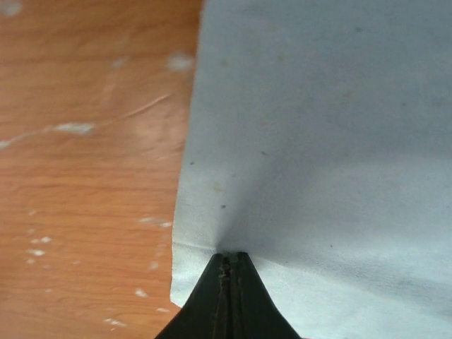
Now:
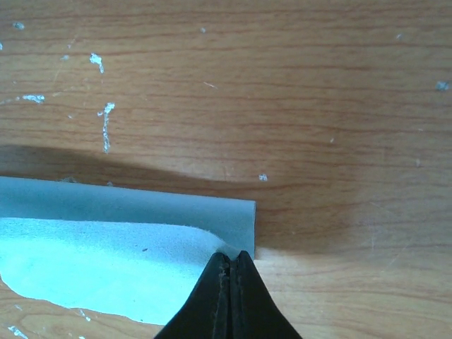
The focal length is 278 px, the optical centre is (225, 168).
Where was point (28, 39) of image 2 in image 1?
[32, 33]
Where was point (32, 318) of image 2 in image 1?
[129, 315]
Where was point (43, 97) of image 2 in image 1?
[89, 127]
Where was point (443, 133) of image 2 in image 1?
out of view
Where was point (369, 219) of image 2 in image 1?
out of view
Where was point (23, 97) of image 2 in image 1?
[54, 127]
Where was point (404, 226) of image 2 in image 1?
out of view
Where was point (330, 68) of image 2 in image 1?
out of view
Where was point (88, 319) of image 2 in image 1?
hidden
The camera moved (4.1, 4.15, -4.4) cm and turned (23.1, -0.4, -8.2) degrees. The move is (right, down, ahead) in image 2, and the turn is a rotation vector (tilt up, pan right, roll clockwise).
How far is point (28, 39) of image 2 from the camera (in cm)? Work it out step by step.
Match in image 1: (32, 33)
Lens distortion: small
Without the rotation = (32, 33) rotated by (-23.1, 0.4, 8.2) degrees = (68, 132)
Disparity in y = 132 − 39 = 93 px
Pixels from centre = 132 − 168 = -36 px
Depth = (focal length × move down − pixels from centre × move ahead) / disparity = (278 × 4.15 − (-36) × (-4.4)) / 93 = (1153.7 − 158.4) / 93 = 995.3 / 93 = 10.7 cm
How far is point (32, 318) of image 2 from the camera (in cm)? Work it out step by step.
Match in image 1: (129, 315)
Lens distortion: small
Without the rotation = (129, 315) rotated by (-23.1, 0.4, 8.2) degrees = (57, 484)
Disparity in y = 484 − 318 = 166 px
Pixels from centre = 484 − 168 = 316 px
Depth = (focal length × move down − pixels from centre × move ahead) / disparity = (278 × 4.15 − 316 × (-4.4)) / 166 = (1153.7 − (-1390.4)) / 166 = 2544.1 / 166 = 15.3 cm
